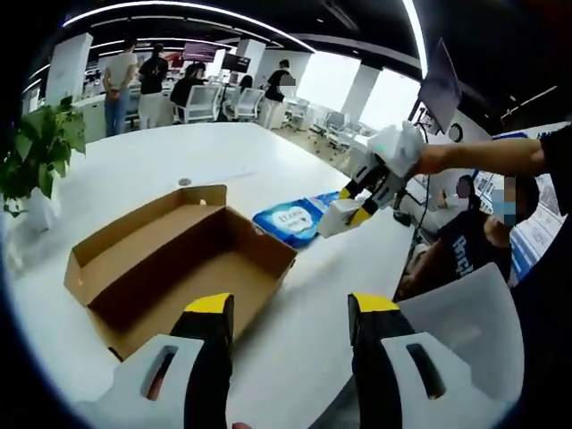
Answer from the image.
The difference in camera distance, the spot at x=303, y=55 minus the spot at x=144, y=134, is 371.8 centimetres.
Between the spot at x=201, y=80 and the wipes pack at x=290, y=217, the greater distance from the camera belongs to the spot at x=201, y=80.
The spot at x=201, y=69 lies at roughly 188.9 centimetres from the camera.
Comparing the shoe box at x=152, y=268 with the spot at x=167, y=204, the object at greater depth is the spot at x=167, y=204.
